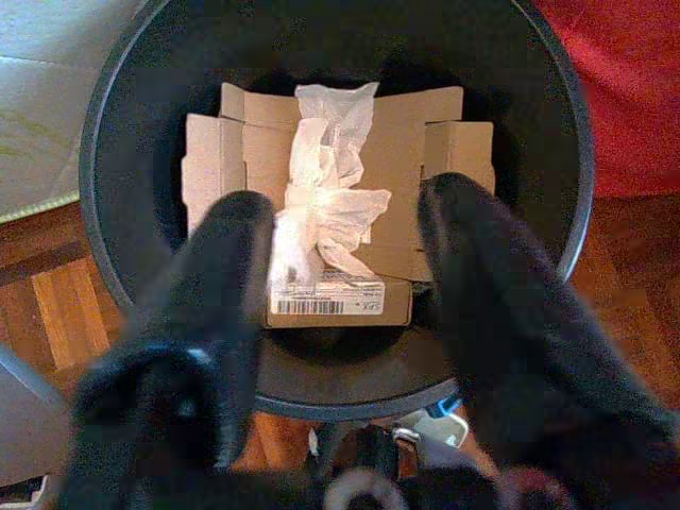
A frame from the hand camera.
**What distance is the surface at (170, 79) from the camera at?
Options: 23.0 inches | 11.5 inches**
11.5 inches

**Give the 3D distance separating the surface at (351, 53) and the box seen at (323, 295).
Options: 13.8 inches | 7.2 inches**
7.2 inches

**Out of the surface at (70, 85) and the surface at (257, 455), which is closer in?
Options: the surface at (70, 85) | the surface at (257, 455)**
the surface at (70, 85)

**If I drew a straight line from the surface at (170, 79) to the surface at (503, 241), how long would it be?
Options: 6.8 inches | 11.4 inches**
11.4 inches

**Can you tell how far the box seen at (323, 295) is from the camera?
Options: 13.5 inches | 28.9 inches**
13.5 inches

**Need the farther of the surface at (503, 241) and the surface at (351, 53) from the camera.
Options: the surface at (351, 53) | the surface at (503, 241)**
the surface at (351, 53)

**So is the surface at (322, 114) further from the camera than 5.4 inches, would you say?
Options: Yes | No**
Yes

**Give the depth of the surface at (239, 135) relative to the camera.
Options: 6.8 inches | 13.1 inches | 3.5 inches | 25.3 inches**
13.1 inches

